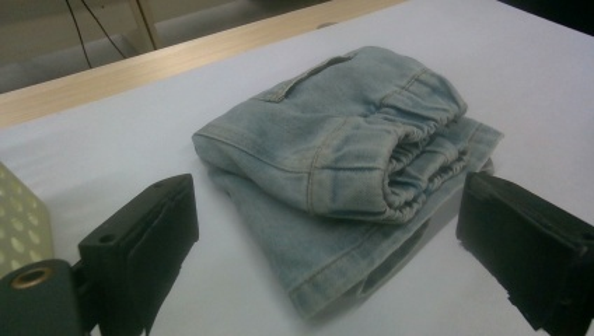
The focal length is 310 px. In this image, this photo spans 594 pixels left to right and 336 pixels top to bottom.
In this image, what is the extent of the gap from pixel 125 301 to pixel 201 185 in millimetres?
177

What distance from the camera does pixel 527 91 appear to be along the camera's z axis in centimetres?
32.2

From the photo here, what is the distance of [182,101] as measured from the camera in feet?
0.979

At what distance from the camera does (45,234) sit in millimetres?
195

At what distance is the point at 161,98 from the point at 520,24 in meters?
0.482

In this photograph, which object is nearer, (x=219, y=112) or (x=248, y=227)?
(x=248, y=227)

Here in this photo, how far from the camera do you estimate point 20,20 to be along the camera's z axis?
985mm

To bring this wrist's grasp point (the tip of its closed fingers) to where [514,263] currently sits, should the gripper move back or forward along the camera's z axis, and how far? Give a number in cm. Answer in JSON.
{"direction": "back", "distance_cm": 4.1}

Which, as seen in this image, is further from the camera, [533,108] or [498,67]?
[498,67]

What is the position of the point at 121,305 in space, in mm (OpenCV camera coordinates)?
(-37, 29, 63)

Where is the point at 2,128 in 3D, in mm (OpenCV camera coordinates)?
(-289, -39, 296)

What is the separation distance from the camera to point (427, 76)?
9.05 inches

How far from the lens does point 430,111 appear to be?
209mm

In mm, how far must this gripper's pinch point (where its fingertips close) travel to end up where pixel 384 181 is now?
60

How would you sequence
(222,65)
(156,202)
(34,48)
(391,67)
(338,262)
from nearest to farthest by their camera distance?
(156,202) < (338,262) < (391,67) < (222,65) < (34,48)

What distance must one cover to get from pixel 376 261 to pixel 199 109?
0.213 m

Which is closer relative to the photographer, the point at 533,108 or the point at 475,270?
the point at 475,270

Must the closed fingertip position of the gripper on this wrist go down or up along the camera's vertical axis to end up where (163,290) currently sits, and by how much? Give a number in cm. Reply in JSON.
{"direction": "down", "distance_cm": 2.3}

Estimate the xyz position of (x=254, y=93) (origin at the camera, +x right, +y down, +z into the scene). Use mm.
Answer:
(-44, -76, 309)

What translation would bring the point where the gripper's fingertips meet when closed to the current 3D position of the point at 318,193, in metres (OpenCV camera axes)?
(0.003, 0.007, 0.062)

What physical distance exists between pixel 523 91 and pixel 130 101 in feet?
1.332

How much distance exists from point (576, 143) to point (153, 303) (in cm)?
35.6

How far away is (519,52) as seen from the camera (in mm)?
373

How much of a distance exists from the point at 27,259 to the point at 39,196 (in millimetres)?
90

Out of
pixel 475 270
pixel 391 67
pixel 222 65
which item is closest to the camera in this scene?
pixel 475 270

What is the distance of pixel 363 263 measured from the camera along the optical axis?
169 mm

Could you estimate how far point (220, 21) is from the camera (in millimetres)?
1758
